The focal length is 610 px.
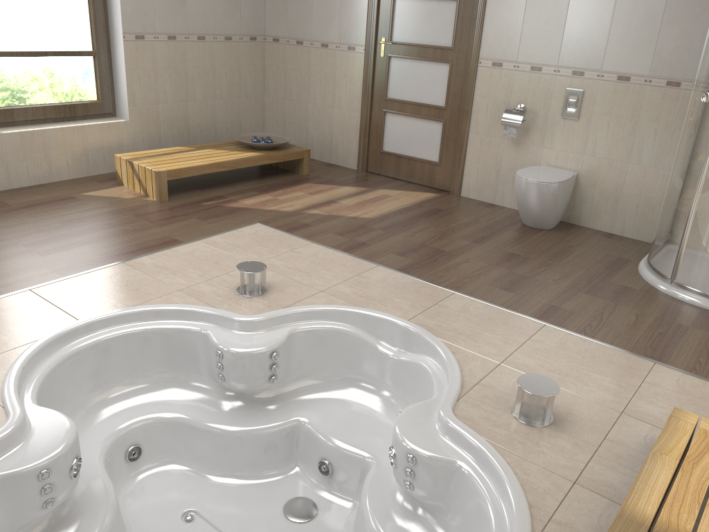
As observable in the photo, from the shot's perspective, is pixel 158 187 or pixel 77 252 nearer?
pixel 77 252

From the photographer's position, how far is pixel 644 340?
2.86m

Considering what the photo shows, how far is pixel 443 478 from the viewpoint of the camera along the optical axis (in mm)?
2105

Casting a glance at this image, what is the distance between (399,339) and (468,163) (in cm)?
243

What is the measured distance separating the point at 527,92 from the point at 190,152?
8.56 ft

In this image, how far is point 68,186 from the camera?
4556 millimetres

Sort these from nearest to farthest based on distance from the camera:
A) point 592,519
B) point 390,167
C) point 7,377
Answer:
point 592,519 < point 7,377 < point 390,167

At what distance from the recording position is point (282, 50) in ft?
18.9

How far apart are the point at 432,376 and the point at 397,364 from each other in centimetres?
30

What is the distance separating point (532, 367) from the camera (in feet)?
8.45

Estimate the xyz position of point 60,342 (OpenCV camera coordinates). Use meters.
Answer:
(-1.23, 0.32, 2.56)

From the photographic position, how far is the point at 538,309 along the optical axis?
310cm

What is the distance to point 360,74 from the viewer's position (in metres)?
5.30

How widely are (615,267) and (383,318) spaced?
1.69 m

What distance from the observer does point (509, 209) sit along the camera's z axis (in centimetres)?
473

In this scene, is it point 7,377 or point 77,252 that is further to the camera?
point 77,252

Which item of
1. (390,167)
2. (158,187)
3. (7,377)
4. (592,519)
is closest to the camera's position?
(592,519)

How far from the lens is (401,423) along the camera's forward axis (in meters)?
2.25

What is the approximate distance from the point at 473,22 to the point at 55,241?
324cm

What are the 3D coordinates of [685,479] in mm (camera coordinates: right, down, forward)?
(958, 619, 1779)

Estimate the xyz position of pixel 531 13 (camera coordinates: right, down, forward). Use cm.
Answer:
(123, -175, 427)

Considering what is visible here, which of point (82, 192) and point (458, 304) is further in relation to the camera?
point (82, 192)

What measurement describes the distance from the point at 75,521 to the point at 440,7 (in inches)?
165
